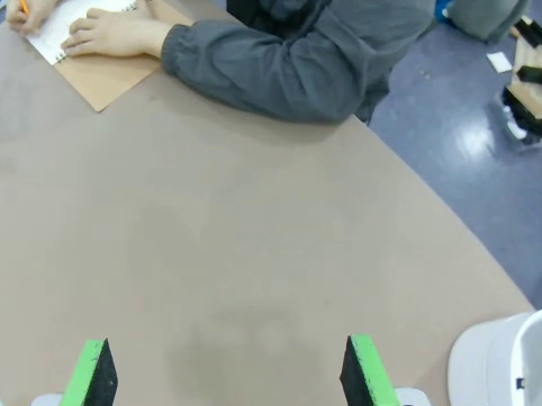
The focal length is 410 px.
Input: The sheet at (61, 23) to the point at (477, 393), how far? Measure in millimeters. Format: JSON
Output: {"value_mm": 794}
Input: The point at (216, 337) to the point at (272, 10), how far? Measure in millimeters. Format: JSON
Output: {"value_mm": 537}
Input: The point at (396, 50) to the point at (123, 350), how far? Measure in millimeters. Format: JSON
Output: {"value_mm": 473}
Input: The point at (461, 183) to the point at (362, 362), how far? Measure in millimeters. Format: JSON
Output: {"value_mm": 1603}
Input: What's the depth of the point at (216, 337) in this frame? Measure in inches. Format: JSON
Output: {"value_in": 17.0}
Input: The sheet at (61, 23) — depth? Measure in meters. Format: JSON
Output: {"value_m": 0.584}
